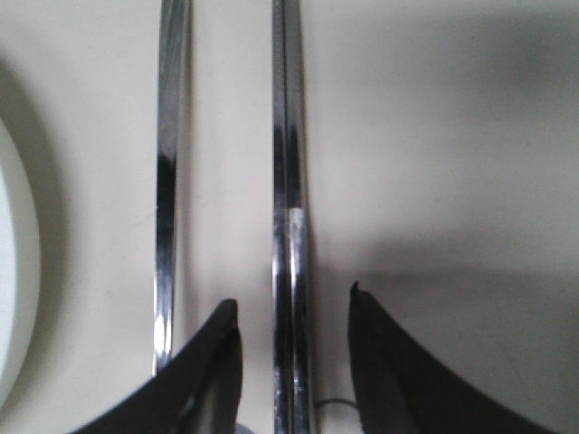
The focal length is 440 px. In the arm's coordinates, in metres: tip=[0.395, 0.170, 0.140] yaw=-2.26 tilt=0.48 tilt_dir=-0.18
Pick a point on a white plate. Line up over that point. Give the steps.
White plate: at (19, 226)
Going straight down, the gripper lands at: (312, 315)
Offset right in the picture ~ -0.085 m
Offset up in the picture ~ 0.028 m
Picture right, in the arm's axes = (cos(yaw), sin(yaw)) = (cos(-2.26), sin(-2.26)) = (-0.636, -0.772)
Picture up, in the arm's axes = (-sin(yaw), cos(yaw)) = (0.772, -0.636)
Move = offset right * picture right + offset up * picture up = -0.085 * (-0.636, -0.772) + 0.028 * (0.772, -0.636) = (0.076, 0.048) m
New position = tip + move = (0.395, 0.170) + (0.076, 0.048) = (0.471, 0.218) m
Distance to move = sqrt(0.076**2 + 0.048**2) = 0.090 m
Lined up before the move (within 0.02 m)? 0.090 >= 0.02, so no
